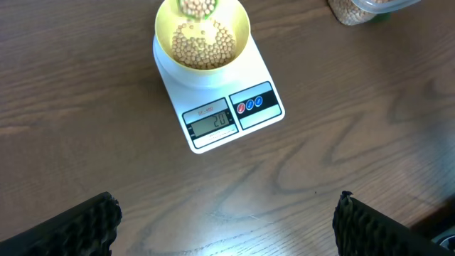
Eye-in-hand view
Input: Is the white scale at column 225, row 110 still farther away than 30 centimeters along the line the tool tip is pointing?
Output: No
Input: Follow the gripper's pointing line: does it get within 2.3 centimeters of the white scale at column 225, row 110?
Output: No
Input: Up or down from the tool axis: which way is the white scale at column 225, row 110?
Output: Down
